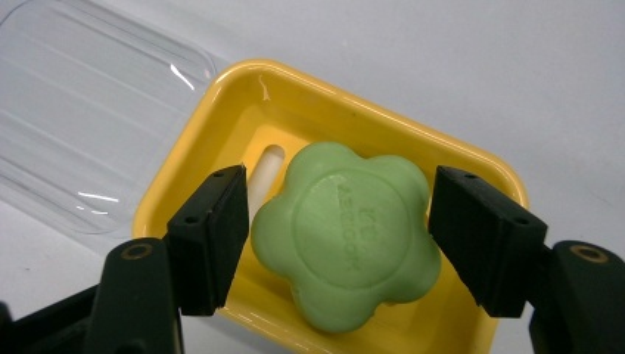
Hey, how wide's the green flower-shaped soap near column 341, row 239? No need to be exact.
0.06 metres

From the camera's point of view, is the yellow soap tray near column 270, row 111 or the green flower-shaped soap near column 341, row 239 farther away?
the yellow soap tray

